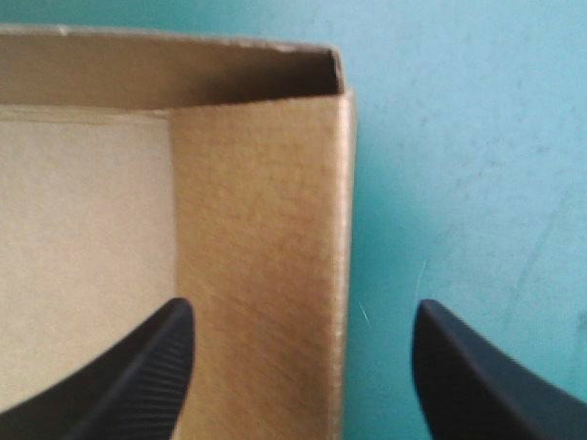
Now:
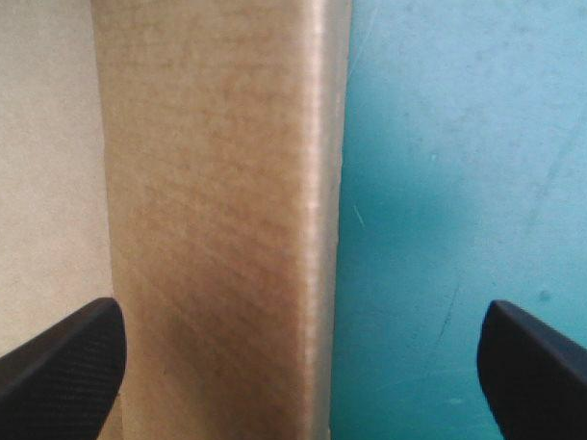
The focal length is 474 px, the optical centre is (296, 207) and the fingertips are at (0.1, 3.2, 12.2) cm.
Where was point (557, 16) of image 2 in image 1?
[519, 153]
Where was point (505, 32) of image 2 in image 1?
[479, 166]
